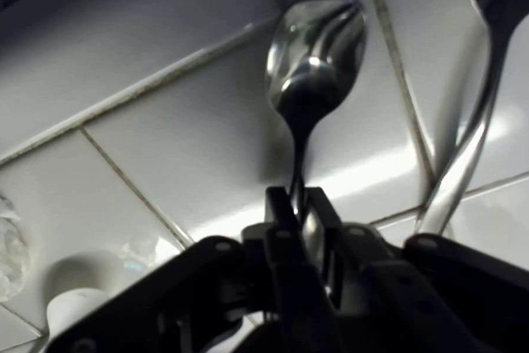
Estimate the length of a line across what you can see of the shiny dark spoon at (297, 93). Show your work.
Physical size ≈ 2.5 cm
Edge pixels: (265, 83), (337, 107)
Size in pixels = √((337 - 265)² + (107 - 83)²) = 76 px
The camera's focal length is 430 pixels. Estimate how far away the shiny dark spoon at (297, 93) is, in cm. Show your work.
Distance = focal length · physical size / size in pixels = 430 · 2.5 / 76 = 14.1 cm
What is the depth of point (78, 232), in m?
0.20
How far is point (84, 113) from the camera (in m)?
0.16
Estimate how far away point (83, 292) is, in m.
0.21
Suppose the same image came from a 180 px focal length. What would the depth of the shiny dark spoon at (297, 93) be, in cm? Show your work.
Distance = focal length · physical size / size in pixels = 180 · 2.5 / 76 = 5.9 cm
